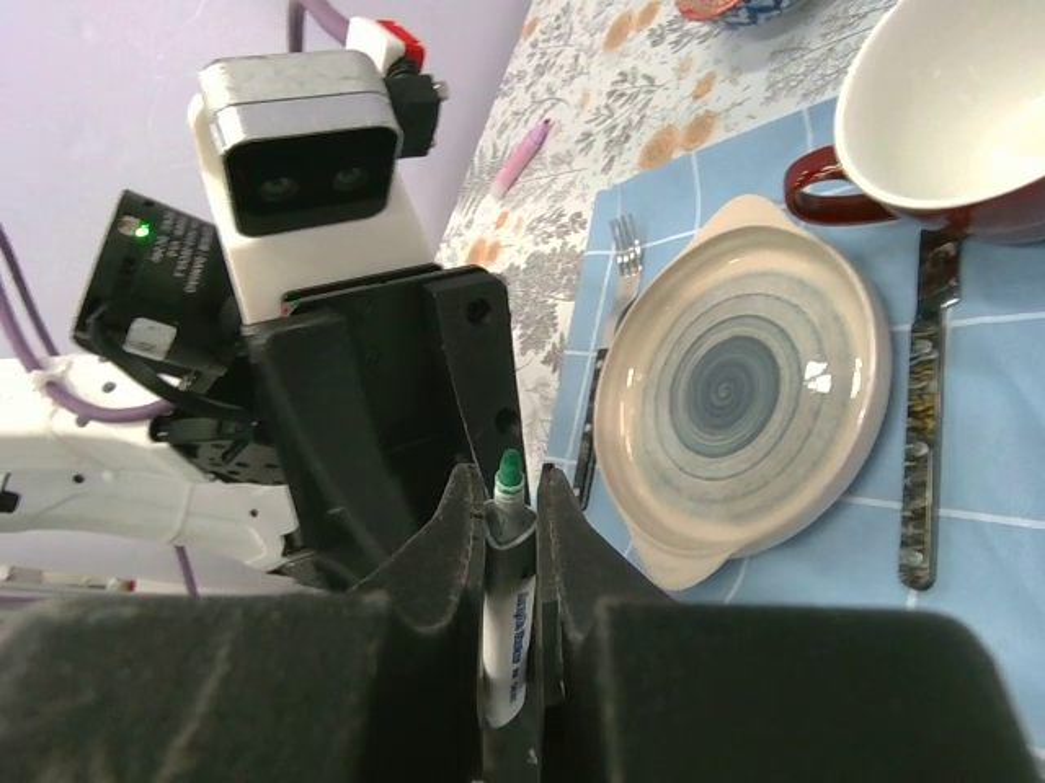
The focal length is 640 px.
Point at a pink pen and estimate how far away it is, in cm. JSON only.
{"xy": [531, 145], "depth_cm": 65.9}
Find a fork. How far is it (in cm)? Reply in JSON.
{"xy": [626, 237], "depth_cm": 48.2}
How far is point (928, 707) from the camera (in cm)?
3.1
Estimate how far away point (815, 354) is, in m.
0.32
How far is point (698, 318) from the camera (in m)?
0.39
